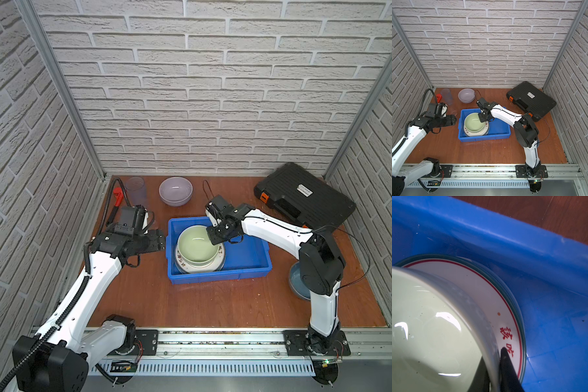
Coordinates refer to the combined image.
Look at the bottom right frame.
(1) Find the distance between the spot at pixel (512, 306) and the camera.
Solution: 11.5 centimetres
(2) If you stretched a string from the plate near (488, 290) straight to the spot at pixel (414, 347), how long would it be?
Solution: 10.6 centimetres
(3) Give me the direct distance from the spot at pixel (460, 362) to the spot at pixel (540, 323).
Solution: 11.3 centimetres
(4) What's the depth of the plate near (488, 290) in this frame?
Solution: 11.6 centimetres
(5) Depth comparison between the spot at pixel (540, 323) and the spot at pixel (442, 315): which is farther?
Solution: The spot at pixel (540, 323)
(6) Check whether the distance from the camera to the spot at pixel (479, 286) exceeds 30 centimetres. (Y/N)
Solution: N
